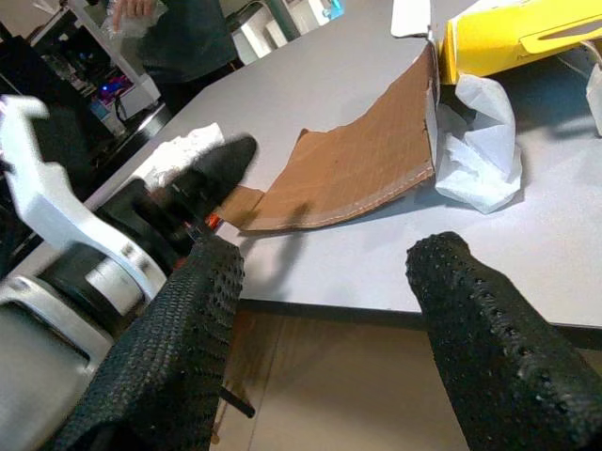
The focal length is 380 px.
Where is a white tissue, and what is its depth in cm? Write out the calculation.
Pixel: (480, 168)
Opposite edges: (477, 208), (482, 78)
Size in pixels = √((482 − 477)² + (208 − 78)²) = 130 px
Real size ≈ 6.3 cm
Distance from the camera = focal length × real size / size in pixels = 380 × 6.3 / 130 = 18.4 cm
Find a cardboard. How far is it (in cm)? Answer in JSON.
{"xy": [343, 171], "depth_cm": 28.7}
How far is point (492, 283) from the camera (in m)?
0.071
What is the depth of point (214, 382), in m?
0.076
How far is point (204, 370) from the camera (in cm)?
6.9
